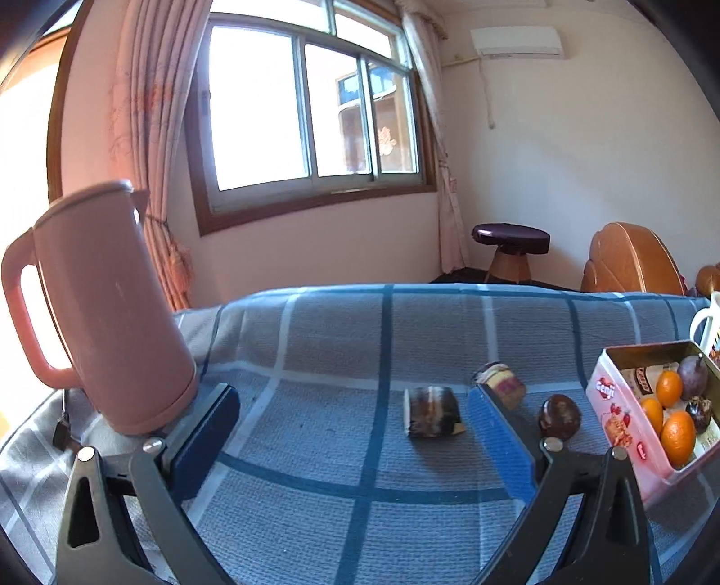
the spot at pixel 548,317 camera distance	0.23 m
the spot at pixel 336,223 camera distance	1.36 m
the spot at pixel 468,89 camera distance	1.67 m
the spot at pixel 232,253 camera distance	0.98 m
